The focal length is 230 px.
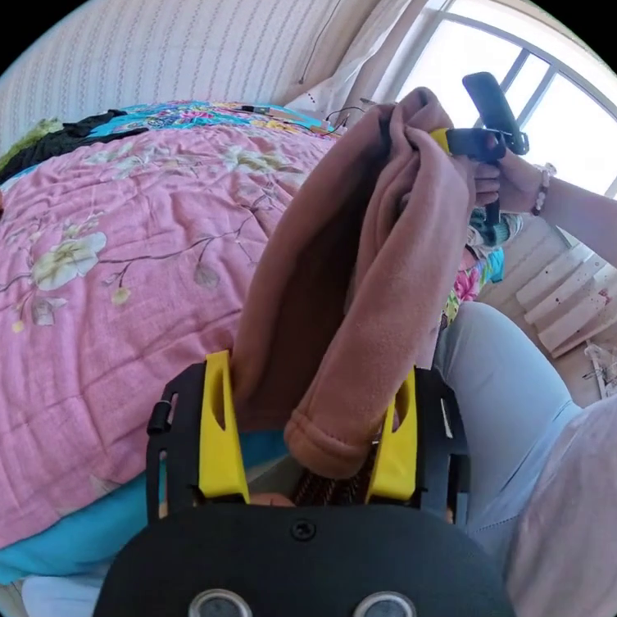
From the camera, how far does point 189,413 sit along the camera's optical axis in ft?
0.246

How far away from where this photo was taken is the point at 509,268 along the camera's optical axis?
1195 millimetres

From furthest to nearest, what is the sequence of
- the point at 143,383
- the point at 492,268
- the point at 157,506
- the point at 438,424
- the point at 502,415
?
the point at 492,268, the point at 502,415, the point at 143,383, the point at 438,424, the point at 157,506

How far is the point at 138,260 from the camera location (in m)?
0.185

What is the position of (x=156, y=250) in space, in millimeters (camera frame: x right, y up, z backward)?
(-149, 63, -200)

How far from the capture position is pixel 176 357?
14.9 centimetres

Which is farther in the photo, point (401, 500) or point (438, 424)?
point (438, 424)

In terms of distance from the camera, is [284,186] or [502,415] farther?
[284,186]

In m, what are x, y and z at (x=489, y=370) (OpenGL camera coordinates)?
(0.246, -0.074, -0.245)

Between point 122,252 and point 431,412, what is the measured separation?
27.5 cm

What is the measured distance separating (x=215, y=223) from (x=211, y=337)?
0.151 m

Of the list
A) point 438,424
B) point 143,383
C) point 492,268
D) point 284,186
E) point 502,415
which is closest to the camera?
point 438,424

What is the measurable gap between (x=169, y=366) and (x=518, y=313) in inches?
72.11

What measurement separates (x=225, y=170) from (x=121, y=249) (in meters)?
0.281

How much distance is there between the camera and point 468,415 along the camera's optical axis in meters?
0.225

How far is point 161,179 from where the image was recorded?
1.003 feet

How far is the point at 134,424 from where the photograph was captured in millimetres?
113

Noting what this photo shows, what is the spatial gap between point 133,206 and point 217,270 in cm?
17.5

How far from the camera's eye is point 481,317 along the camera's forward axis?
1.090ft

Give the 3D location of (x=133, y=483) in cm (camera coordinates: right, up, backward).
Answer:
(-11.9, -10.9, -9.6)

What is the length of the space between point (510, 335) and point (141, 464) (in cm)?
46.1

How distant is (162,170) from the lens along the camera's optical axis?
0.328 meters

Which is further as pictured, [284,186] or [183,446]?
[284,186]
